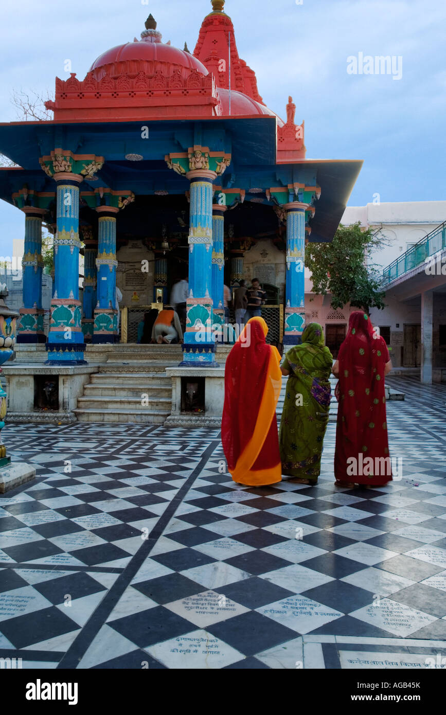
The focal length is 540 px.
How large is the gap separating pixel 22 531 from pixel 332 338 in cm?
2522

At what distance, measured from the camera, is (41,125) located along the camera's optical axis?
29.0 ft

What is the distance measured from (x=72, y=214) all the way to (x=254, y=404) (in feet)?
19.4

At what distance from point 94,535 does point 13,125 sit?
24.6 feet

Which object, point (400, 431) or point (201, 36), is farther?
point (201, 36)

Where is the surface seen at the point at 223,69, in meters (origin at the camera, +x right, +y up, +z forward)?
(0.01, 7.77, 14.53)

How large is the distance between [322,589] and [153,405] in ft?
21.0

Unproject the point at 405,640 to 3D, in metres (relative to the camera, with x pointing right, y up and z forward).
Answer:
(0.83, -1.28, 2.44)

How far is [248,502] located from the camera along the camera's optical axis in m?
4.59

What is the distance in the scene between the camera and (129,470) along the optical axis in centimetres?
566

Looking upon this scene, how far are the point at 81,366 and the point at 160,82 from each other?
4.93 metres

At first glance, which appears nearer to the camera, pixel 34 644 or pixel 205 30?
pixel 34 644

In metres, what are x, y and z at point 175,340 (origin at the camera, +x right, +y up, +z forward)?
(-1.08, 0.39, 12.28)

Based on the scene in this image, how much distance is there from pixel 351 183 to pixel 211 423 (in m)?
6.49

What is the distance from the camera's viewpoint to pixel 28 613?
264 centimetres

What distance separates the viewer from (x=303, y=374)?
5.23 metres

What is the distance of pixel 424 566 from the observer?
130 inches

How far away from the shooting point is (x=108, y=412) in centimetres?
887

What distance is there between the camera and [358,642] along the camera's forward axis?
2400mm

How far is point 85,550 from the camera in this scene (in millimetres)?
3461
